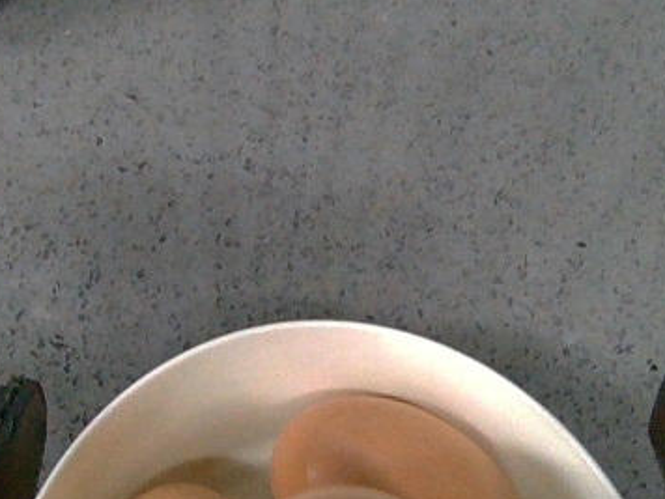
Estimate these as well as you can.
left/right distance from the fingertips to the white bowl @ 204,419
Left by 2.3 centimetres
What distance lies between the egg @ 382,443 and the tips of the gripper?
5.0 centimetres
Please report the distance between the lens and the white bowl.
15.5 centimetres
In the wrist cam, what up/down offset separates the end effector's pointing axis from the white bowl?
Down by 4.1 centimetres
